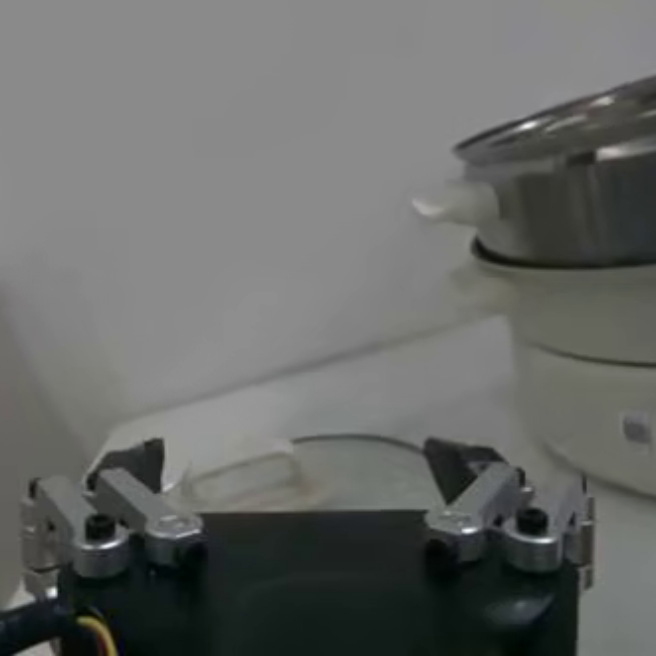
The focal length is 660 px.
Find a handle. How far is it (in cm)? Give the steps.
Position in the image: (460, 203)
Edge pixels: (413, 204), (498, 204)
Size in pixels = 498 - 413 = 85 px
Actual size ≈ 5.4 cm
Distance = focal length × actual size / size in pixels = 660 × 5.4 / 85 = 41.9 cm
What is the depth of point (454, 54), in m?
0.691
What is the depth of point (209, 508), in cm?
46.1
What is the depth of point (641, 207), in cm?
30.9
